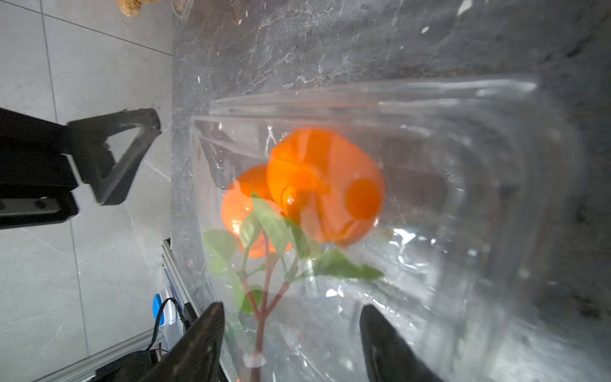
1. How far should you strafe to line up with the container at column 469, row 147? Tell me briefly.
Best guess: 3.2 in to the right.
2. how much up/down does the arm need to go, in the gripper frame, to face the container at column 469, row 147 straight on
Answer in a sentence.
Jog 2.4 in up.
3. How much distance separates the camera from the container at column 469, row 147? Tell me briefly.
Roughly 4.0 in.
